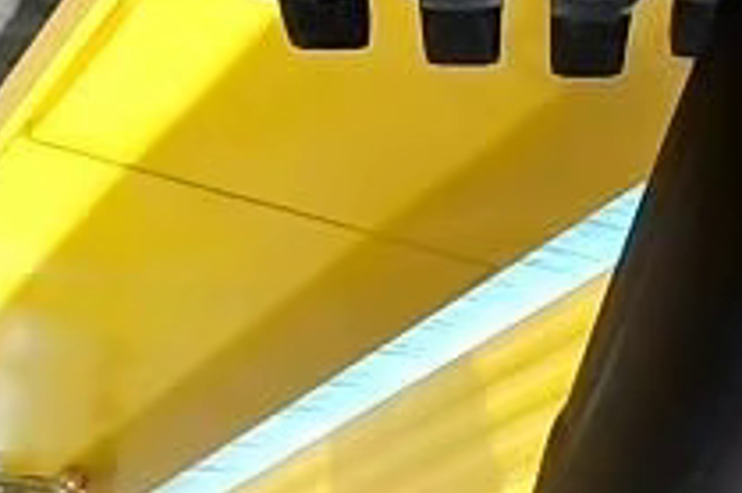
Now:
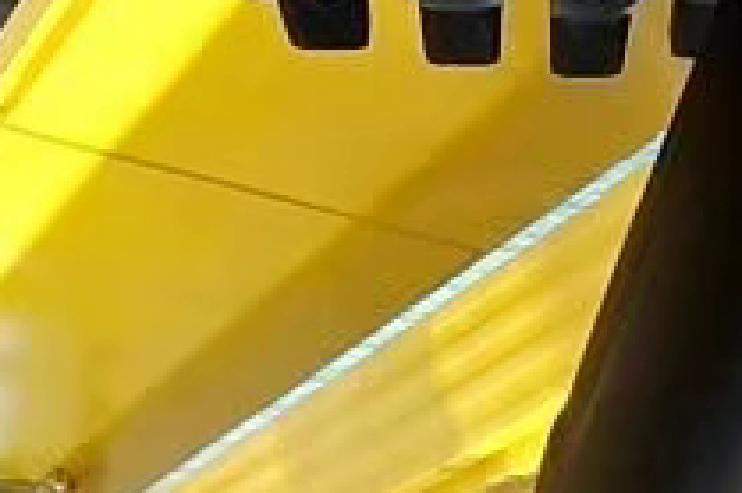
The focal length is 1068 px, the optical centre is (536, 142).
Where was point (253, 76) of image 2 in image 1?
[273, 89]
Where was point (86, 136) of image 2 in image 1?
[112, 149]
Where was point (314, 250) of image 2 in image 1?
[329, 263]
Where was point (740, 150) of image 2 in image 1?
on the gripper
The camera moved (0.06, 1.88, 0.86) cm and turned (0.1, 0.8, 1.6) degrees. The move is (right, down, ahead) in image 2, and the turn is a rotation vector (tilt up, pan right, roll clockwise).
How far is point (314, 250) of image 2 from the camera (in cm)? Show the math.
Match in image 1: (329, 263)
Lens distortion: small
Corrected for the turn = (329, 263) rotated by (-0.1, -0.8, -1.6) degrees = (317, 271)
Parallax in y = 271 − 250 = 21 px
Pixels from centre = 271 − 142 = 129 px
Depth = (focal length × move down − pixels from centre × move ahead) ÷ parallax = (1068 × 1.88 − 129 × 0.86) ÷ 21 = (2007.84 − 110.94) ÷ 21 = 1896.9 ÷ 21 = 90.3 cm
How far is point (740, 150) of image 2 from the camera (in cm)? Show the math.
Match in image 1: it moves with the camera, so can't triangulate
Estimated depth ≈ 6.7 cm
